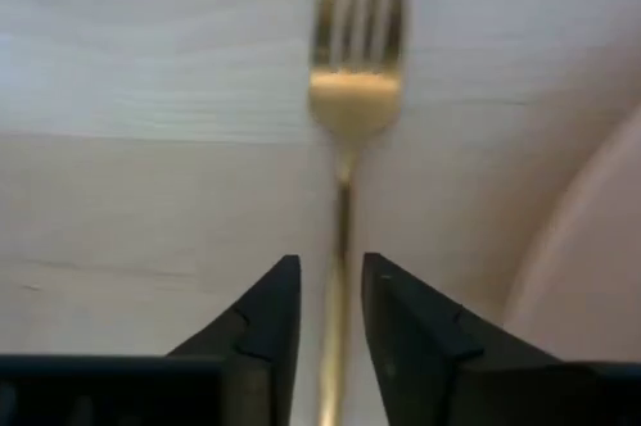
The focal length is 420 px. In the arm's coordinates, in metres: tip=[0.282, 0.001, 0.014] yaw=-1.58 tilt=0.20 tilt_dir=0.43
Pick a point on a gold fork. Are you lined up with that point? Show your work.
Gold fork: at (356, 73)
Going straight down, the gripper lands at: (320, 250)
Error right in the picture: about 0.010 m
Error up in the picture: about 0.052 m
Picture right, in the arm's axes = (cos(yaw), sin(yaw)) = (cos(-1.58), sin(-1.58)) = (-0.009, -1.000)
Picture up, in the arm's axes = (-sin(yaw), cos(yaw)) = (1.000, -0.009)
Move = error right * picture right + error up * picture up = 0.010 * (-0.009, -1.000) + 0.052 * (1.000, -0.009) = (0.052, -0.010) m
Goal = tip + move = (0.282, 0.001) + (0.052, -0.010) = (0.334, -0.009) m
Length of the move = sqrt(0.052^2 + (-0.010)^2) = 0.053 m
Lined up (within 0.02 m)? 0.053 >= 0.02, so no
